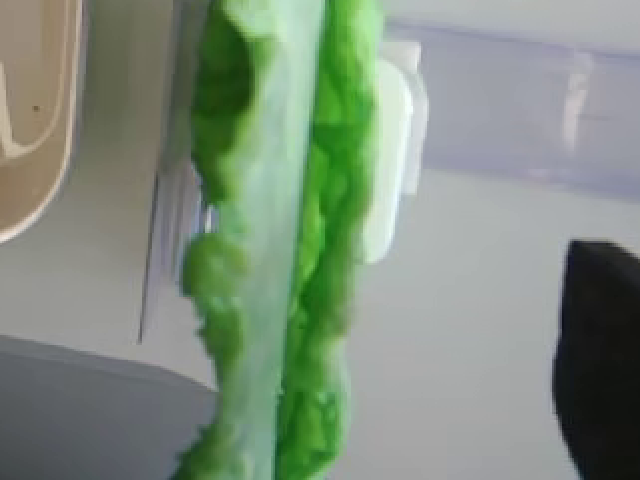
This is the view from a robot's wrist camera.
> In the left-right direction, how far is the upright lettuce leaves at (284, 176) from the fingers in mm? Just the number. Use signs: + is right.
3
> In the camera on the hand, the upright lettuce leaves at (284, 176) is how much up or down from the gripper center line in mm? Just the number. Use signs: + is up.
19
